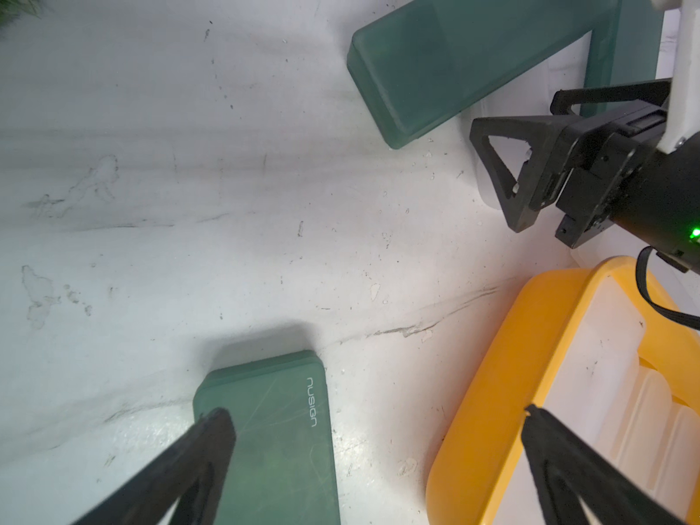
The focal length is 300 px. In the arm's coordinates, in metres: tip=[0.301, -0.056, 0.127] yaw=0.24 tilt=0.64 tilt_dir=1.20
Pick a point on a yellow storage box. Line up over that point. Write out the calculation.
Yellow storage box: at (492, 362)
Where the gripper would land: (319, 346)
Error right in the image ≈ 0.129 m
Error up in the image ≈ -0.020 m
Image right, in the arm's axes = (cos(yaw), sin(yaw)) = (cos(0.24), sin(0.24)) = (0.971, 0.238)
Image up, in the arm's axes = (-sin(yaw), cos(yaw)) = (-0.238, 0.971)
Move = error right × image right + error up × image up = 0.129 × (0.971, 0.238) + (-0.020) × (-0.238, 0.971) = (0.130, 0.011) m
Target = tip + move = (0.301, -0.056) + (0.130, 0.011) = (0.431, -0.045) m
Distance to move = √(0.130² + 0.011²) = 0.130 m
Lined up to begin with (within 0.02 m)? 0.130 ≥ 0.02, so no
